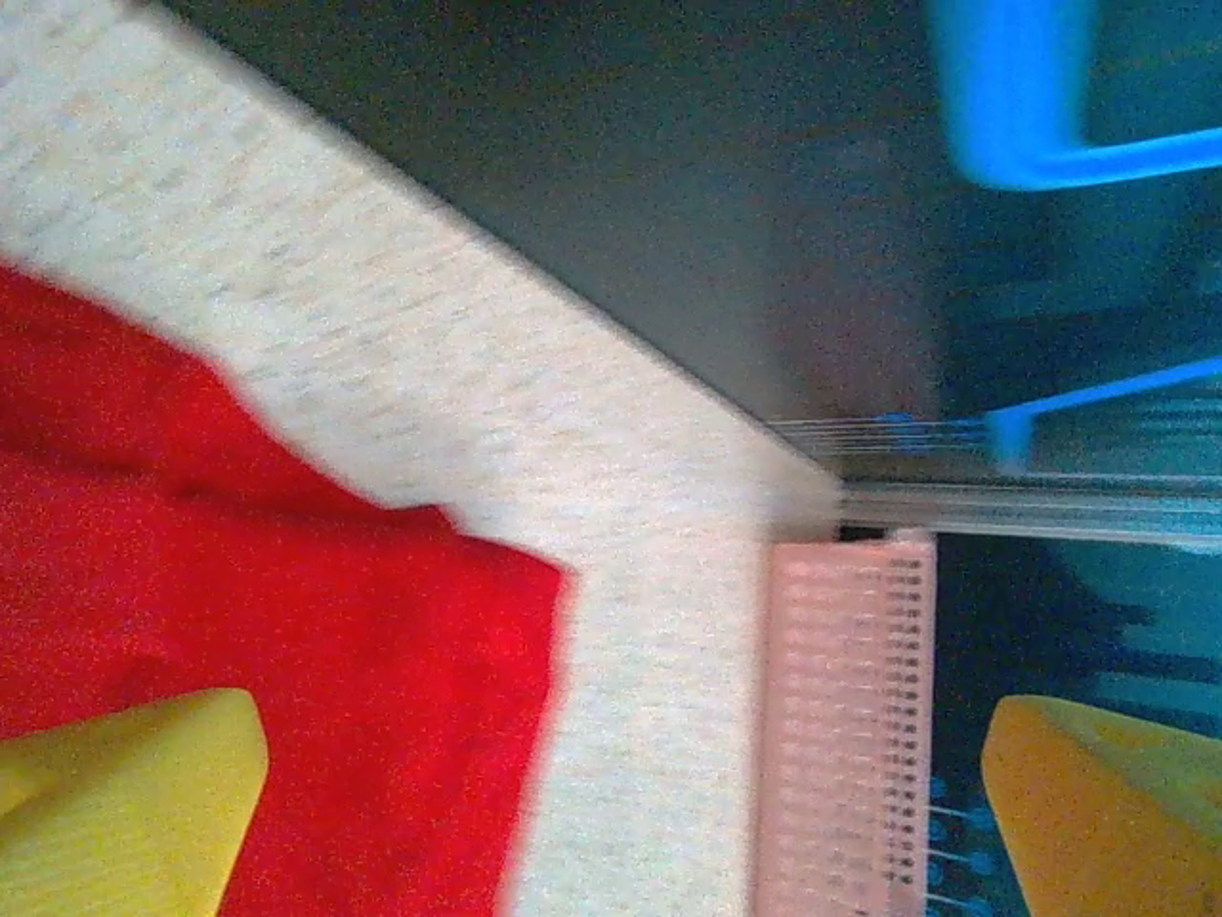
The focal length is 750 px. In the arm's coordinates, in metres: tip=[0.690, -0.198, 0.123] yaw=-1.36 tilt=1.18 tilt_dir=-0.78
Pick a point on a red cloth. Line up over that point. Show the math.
Red cloth: at (285, 629)
Spot straight below the gripper: (190, 659)
Offset right in the image ≈ 0.018 m
Offset up in the image ≈ 0.002 m
Image right, in the arm's axes = (cos(yaw), sin(yaw)) = (cos(-1.36), sin(-1.36)) = (0.209, -0.978)
Image up, in the arm's axes = (-sin(yaw), cos(yaw)) = (0.978, 0.209)
Move = offset right * image right + offset up * image up = 0.018 * (0.209, -0.978) + 0.002 * (0.978, 0.209) = (0.006, -0.017) m
New position = tip + move = (0.690, -0.198) + (0.006, -0.017) = (0.696, -0.215) m
Distance to move = sqrt(0.006^2 + (-0.017)^2) = 0.018 m
Lined up already (within 0.02 m)? 0.018 < 0.02, so yes
